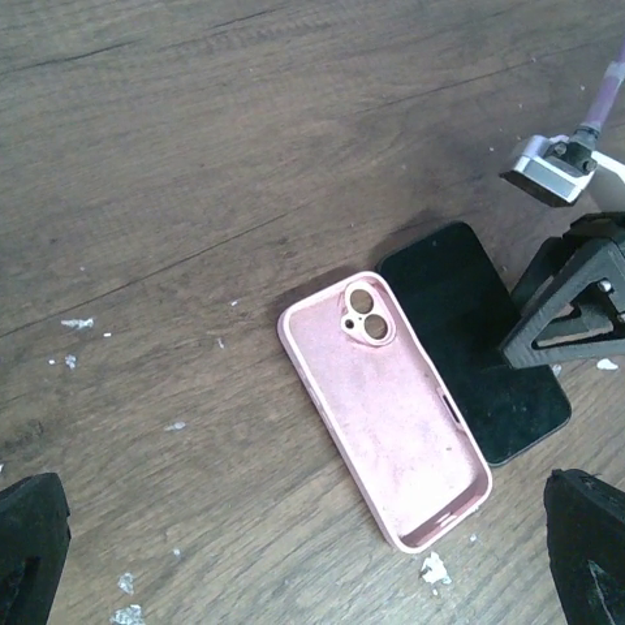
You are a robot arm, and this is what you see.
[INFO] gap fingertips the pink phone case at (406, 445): 21.4 cm.
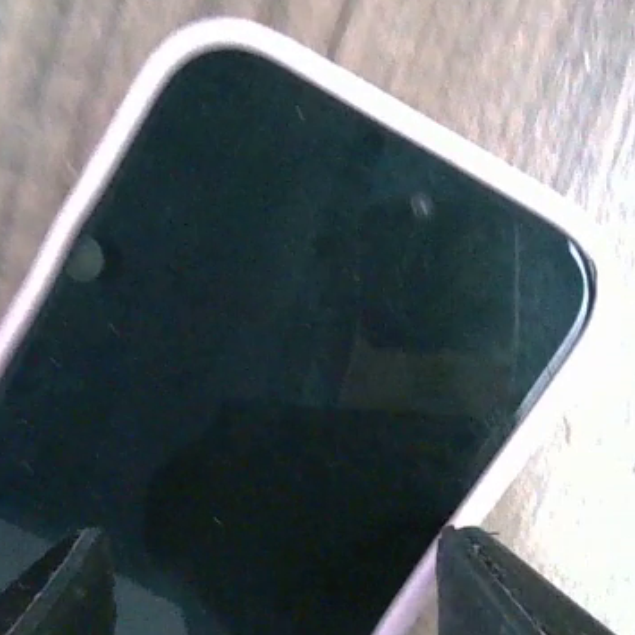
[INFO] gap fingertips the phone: 3.0 cm.
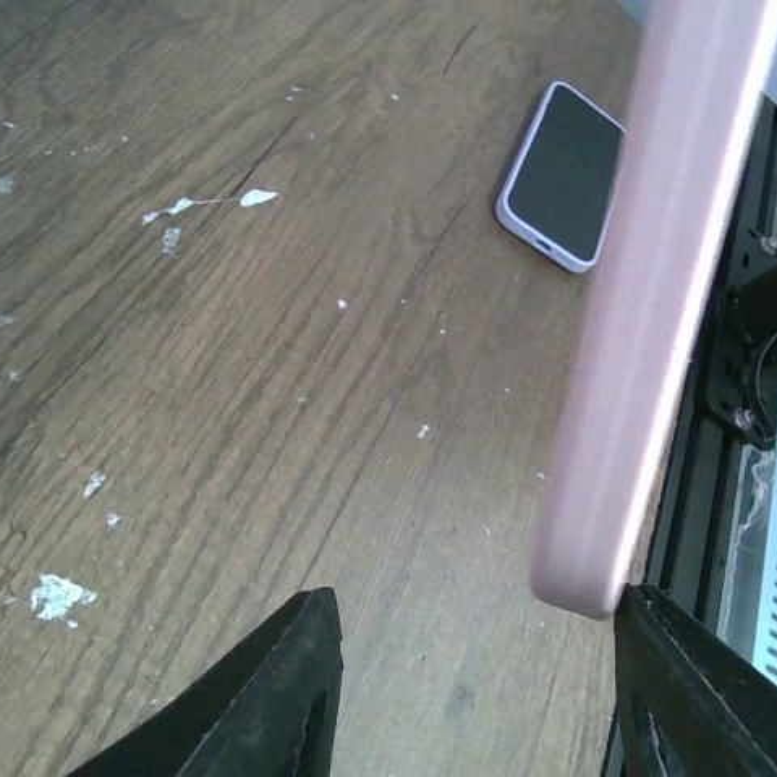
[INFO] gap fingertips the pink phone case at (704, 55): 8.1 cm.
